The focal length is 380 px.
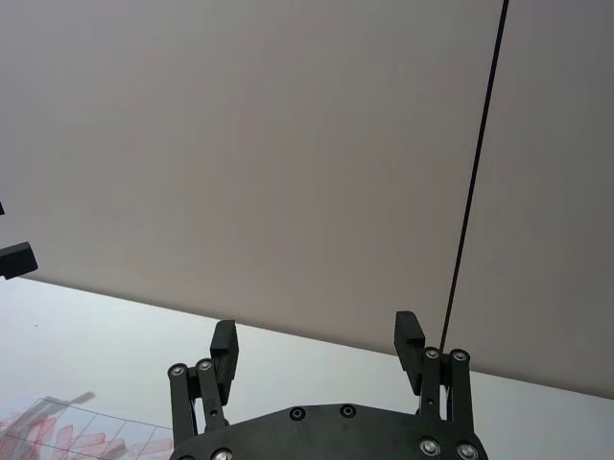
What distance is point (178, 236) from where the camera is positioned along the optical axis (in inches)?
20.50

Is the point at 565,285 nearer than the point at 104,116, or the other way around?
the point at 565,285

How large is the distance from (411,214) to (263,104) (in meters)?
0.213

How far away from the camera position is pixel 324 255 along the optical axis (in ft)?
1.545

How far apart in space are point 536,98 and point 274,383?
1.312 ft

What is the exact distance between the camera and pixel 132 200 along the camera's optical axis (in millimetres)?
524

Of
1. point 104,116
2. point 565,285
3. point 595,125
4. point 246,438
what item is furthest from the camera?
point 104,116

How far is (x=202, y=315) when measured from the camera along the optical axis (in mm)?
545

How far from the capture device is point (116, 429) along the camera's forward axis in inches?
14.11

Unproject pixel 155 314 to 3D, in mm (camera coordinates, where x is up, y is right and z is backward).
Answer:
(-114, -206, -506)

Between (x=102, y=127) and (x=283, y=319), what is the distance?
353 mm

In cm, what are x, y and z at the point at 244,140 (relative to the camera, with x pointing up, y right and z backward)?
(10.9, -7.8, -45.7)

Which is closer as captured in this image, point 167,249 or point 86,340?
point 86,340

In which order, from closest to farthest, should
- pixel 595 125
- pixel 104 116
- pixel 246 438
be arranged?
pixel 246 438 → pixel 595 125 → pixel 104 116

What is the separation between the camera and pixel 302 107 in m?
0.428

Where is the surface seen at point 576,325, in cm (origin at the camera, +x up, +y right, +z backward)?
(-10.6, 29.8, -41.6)

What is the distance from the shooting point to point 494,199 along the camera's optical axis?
40.3 cm

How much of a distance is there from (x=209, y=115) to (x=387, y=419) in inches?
17.02

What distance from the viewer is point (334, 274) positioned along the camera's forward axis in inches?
18.68

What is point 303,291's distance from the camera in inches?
19.38

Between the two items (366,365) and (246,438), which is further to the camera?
(366,365)

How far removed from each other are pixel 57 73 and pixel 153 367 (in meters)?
0.391
